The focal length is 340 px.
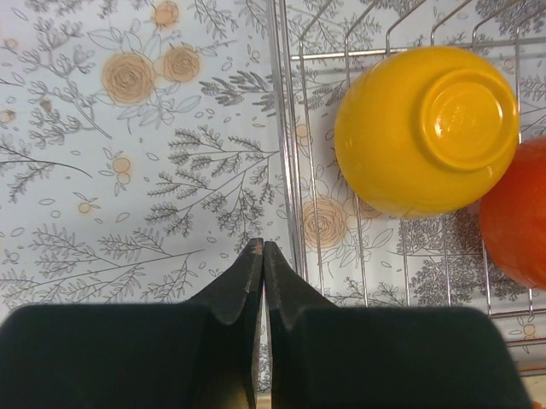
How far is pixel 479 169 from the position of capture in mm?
174

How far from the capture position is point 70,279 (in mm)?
252

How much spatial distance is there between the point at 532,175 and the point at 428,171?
3.08 inches

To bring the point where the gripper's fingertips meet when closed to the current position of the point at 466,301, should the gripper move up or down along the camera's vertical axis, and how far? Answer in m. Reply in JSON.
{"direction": "down", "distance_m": 0.056}

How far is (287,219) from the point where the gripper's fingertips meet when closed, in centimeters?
10.7

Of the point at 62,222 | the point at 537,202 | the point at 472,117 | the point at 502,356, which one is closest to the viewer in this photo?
the point at 502,356

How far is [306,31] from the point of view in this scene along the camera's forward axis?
251 mm

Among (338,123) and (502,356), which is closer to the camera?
(502,356)

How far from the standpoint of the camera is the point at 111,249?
9.92 inches

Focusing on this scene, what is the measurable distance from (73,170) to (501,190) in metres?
0.30

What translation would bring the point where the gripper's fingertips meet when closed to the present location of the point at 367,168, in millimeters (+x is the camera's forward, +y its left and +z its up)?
(45, -60, 41)

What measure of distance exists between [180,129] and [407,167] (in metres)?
0.16

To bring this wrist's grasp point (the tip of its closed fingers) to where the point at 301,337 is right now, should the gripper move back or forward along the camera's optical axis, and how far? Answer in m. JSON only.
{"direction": "back", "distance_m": 0.113}

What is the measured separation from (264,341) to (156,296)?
0.16m

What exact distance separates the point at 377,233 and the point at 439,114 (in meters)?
0.11

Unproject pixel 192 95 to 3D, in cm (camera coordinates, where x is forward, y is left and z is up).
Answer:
(25.1, 5.6, 8.5)

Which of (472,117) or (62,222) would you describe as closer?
(472,117)

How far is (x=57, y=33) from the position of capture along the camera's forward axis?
0.25 m

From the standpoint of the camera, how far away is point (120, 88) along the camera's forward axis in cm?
25.0

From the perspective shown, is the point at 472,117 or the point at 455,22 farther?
the point at 455,22

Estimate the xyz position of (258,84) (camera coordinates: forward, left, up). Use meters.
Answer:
(0.252, 0.006, 0.093)

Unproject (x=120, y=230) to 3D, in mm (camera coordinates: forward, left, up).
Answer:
(252, 110, -17)

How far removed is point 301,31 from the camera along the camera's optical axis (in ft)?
0.83

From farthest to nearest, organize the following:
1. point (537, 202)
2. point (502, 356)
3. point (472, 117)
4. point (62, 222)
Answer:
1. point (62, 222)
2. point (537, 202)
3. point (472, 117)
4. point (502, 356)

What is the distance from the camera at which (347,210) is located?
25.6 centimetres

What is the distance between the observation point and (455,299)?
260 millimetres

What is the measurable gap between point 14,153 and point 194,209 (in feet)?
0.46
